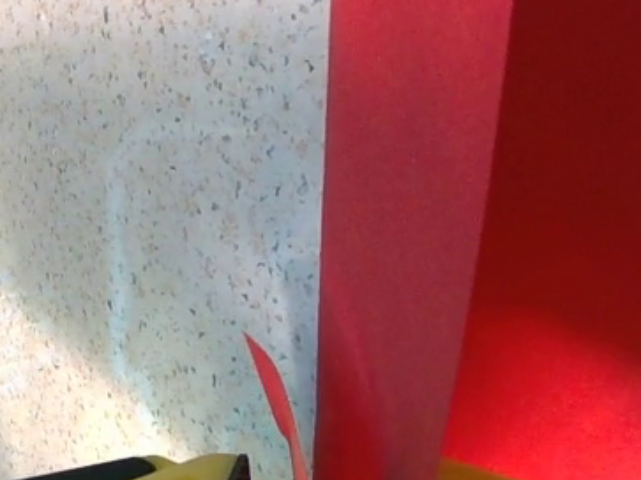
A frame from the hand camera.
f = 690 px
Q1. So which is further, the paper at (x=627, y=189) or pixel (x=325, y=225)?
A1. Pixel (x=325, y=225)

Q2. What depth would a depth sensor at the camera report for pixel (x=315, y=115)? Answer in cm.
A2. Approx. 15.6 cm

Q3. Between the paper at (x=627, y=189) and pixel (x=279, y=417), how far is it? Answer in cm.
A3. Approx. 11.6 cm

Q4. Camera-to-pixel (x=279, y=417) range? Answer in cm.
A4. Approx. 18.4 cm

Q5. is pixel (x=361, y=159) closer than 6 cm to the camera
A5. Nope

